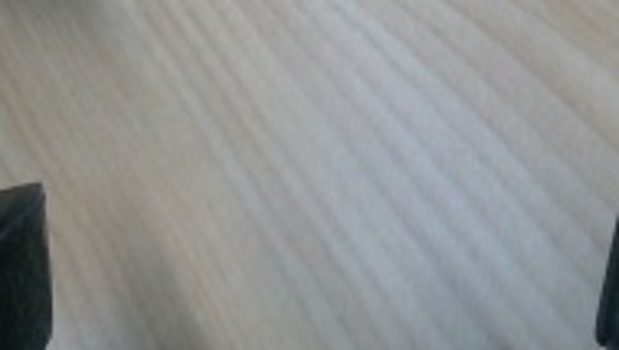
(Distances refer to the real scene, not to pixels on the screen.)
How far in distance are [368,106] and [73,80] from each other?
0.06 meters

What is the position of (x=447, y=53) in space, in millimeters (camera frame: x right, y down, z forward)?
(29, -25, 153)

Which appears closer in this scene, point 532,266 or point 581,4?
point 532,266

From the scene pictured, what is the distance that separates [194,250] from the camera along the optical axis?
0.13 m

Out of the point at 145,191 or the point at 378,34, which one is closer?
the point at 145,191

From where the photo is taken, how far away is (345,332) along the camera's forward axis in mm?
121

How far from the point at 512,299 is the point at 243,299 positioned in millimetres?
46

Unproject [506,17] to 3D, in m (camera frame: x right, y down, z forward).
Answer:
(0.042, -0.034, 0.159)

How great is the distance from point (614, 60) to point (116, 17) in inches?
4.22

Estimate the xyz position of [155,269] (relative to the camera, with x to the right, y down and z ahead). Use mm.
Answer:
(-28, 17, 126)

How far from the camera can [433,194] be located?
0.445ft

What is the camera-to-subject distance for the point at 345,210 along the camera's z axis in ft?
0.44

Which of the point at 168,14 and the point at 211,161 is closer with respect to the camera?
the point at 211,161

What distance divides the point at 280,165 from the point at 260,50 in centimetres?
3.0

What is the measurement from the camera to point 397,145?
0.14 m

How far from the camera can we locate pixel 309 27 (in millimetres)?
157

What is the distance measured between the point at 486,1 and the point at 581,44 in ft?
0.07

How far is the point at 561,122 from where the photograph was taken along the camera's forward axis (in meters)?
0.14

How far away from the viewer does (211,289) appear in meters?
0.12

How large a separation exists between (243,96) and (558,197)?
0.06 meters

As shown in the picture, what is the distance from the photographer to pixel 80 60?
0.15 meters
